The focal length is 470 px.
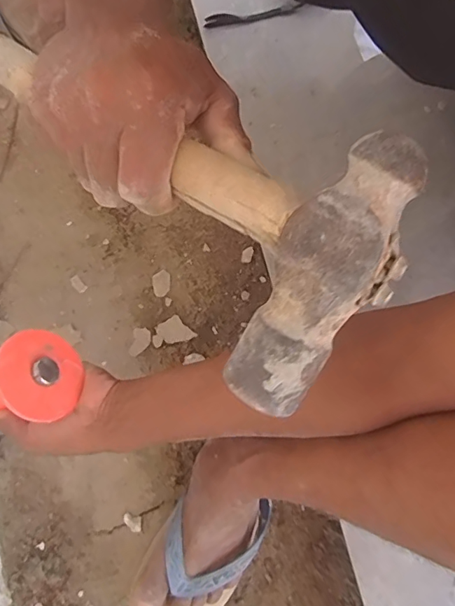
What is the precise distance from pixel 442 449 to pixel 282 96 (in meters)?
0.433

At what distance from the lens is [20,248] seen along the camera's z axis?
1.880ft

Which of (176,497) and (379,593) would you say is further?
(176,497)

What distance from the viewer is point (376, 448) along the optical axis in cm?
32.0

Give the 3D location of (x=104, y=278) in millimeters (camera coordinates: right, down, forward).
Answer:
(-148, -30, 572)

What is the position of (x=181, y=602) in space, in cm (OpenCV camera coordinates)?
(-4.4, 28.7, 45.7)

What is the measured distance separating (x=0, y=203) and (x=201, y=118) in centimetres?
43.9

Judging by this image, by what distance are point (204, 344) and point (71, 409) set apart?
186 mm

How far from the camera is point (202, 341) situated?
557 mm

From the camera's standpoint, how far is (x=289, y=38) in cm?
56.5

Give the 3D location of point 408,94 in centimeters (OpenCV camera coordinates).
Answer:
(21.0, -24.2, 54.2)

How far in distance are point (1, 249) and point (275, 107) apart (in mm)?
368

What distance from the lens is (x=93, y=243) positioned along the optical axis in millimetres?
579

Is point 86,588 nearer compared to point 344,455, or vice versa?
point 344,455

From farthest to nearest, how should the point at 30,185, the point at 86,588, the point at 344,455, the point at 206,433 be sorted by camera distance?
1. the point at 30,185
2. the point at 86,588
3. the point at 206,433
4. the point at 344,455

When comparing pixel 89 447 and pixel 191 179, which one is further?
pixel 89 447

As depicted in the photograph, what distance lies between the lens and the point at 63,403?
407 millimetres

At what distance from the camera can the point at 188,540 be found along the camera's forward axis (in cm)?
44.3

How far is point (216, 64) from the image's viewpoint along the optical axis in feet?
1.804

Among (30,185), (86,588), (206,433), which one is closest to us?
(206,433)

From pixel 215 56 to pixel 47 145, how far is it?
236mm

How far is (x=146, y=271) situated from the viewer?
1.875 feet

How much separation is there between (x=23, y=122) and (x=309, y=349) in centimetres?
56.5
